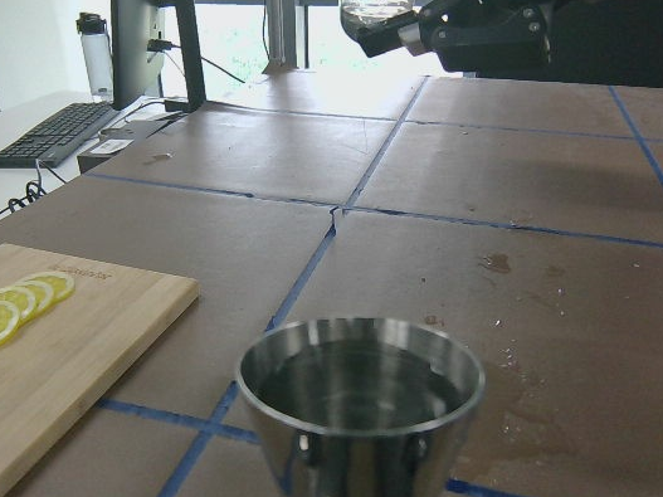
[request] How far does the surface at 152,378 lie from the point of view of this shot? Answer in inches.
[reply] Approx. 18.0 in.
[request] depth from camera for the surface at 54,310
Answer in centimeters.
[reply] Approx. 50.5 cm.
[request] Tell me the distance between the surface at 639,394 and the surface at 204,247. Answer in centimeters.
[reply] Approx. 43.9 cm.
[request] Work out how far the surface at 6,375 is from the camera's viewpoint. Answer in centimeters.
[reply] Approx. 42.9 cm.
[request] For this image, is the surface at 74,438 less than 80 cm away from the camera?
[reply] Yes.
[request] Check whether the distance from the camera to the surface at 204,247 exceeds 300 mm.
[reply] Yes.
